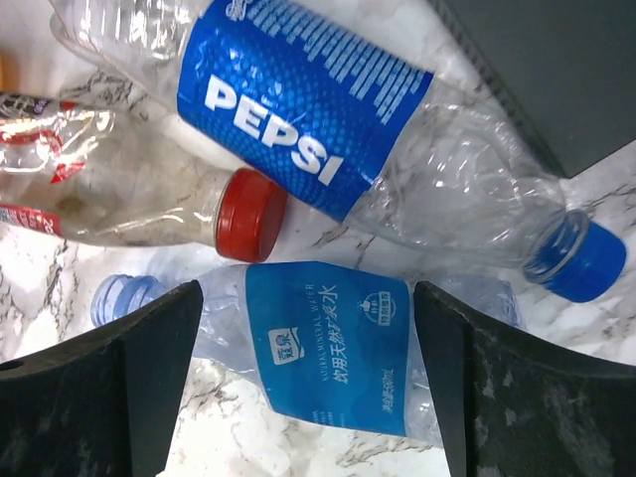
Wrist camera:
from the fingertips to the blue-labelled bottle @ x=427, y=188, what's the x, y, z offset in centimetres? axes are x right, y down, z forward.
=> (4.8, -4.0, 0.4)
